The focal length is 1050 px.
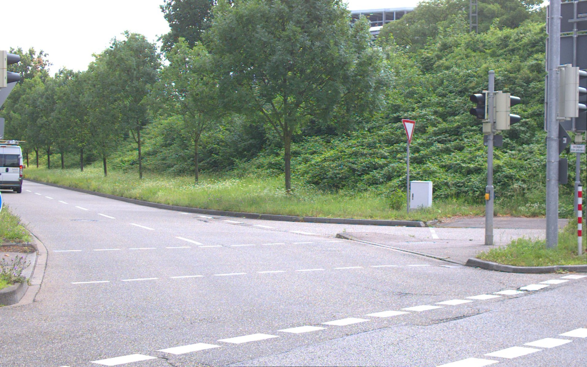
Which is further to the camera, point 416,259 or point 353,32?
point 353,32

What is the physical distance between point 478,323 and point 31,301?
16.6ft

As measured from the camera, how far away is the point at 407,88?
47615 mm

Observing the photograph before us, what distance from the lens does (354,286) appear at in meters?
13.7

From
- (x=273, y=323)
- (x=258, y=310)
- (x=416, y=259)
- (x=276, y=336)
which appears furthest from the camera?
(x=416, y=259)

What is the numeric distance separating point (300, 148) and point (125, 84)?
2007cm

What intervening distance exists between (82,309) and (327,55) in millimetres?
26621

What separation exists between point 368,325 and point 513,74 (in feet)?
106

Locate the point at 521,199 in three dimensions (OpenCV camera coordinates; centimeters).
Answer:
(732, 63, 3336)

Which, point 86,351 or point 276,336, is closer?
point 86,351

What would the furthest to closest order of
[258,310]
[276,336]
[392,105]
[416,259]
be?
[392,105] > [416,259] > [258,310] > [276,336]

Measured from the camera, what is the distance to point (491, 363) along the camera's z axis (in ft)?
27.3

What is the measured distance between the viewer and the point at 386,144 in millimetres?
42353

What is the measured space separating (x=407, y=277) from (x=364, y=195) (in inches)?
853

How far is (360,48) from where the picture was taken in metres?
37.5

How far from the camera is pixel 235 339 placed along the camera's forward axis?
30.8ft

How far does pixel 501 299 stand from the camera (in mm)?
12436

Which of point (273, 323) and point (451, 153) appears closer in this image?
point (273, 323)

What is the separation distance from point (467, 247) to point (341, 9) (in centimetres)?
1879

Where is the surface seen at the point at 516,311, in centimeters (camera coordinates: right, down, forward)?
(244, 141, 1133)

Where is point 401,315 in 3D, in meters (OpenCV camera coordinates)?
(1.15, 1.41, 10.93)

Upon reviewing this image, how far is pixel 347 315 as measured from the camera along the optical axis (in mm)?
10941

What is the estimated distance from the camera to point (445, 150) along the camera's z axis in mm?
38461
